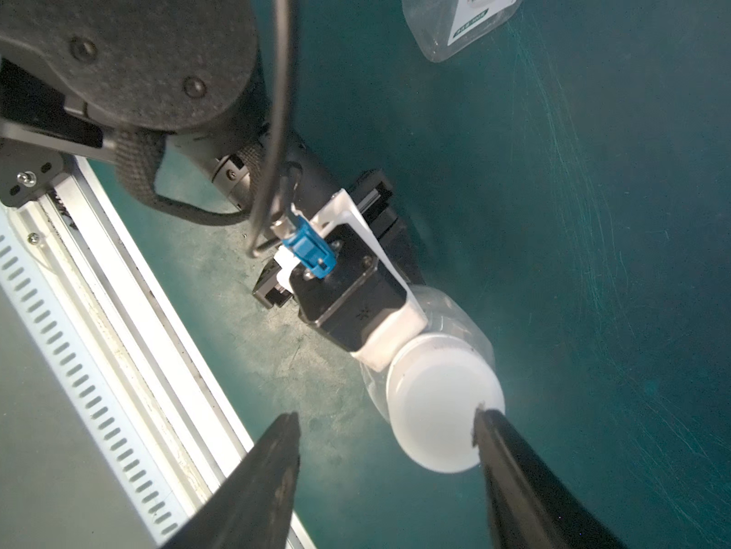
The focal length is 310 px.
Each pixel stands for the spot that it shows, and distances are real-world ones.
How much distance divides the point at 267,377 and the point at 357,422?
0.301 ft

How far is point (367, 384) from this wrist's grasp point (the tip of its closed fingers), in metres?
0.194

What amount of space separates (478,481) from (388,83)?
34.4cm

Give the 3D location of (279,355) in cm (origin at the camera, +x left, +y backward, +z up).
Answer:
(7.8, -29.3, -6.9)

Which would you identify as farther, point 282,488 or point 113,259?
point 113,259

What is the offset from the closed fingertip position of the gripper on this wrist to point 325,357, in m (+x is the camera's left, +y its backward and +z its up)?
(0.042, -0.191, -0.025)

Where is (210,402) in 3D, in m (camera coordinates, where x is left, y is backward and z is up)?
(0.144, -0.303, -0.110)

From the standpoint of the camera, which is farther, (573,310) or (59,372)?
(59,372)

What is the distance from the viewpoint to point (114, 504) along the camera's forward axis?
1.044ft

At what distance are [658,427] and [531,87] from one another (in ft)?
0.994

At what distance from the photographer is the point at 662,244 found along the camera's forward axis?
0.253 metres

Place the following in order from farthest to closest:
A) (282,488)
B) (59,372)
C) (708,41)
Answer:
(59,372)
(708,41)
(282,488)

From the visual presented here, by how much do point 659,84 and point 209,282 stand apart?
0.428m

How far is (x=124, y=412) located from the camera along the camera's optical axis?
0.309 metres

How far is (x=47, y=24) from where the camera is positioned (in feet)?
0.281

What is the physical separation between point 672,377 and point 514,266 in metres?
0.169

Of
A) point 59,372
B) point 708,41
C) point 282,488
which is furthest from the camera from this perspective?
point 59,372

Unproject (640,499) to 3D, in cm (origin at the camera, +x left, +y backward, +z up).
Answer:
(-25.0, -27.5, -18.9)

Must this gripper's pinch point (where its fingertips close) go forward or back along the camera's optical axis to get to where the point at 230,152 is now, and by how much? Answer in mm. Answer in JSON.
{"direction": "forward", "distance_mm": 54}

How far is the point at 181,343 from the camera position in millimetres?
301

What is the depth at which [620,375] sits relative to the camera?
0.873 feet

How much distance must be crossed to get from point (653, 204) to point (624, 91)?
9.5 cm

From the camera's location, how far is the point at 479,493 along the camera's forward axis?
287 mm

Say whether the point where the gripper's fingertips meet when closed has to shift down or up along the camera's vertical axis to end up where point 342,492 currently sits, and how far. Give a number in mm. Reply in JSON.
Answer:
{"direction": "down", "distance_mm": 143}

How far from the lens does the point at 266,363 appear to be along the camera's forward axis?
294mm

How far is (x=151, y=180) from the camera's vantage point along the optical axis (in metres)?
0.118

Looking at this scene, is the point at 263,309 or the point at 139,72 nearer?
the point at 139,72
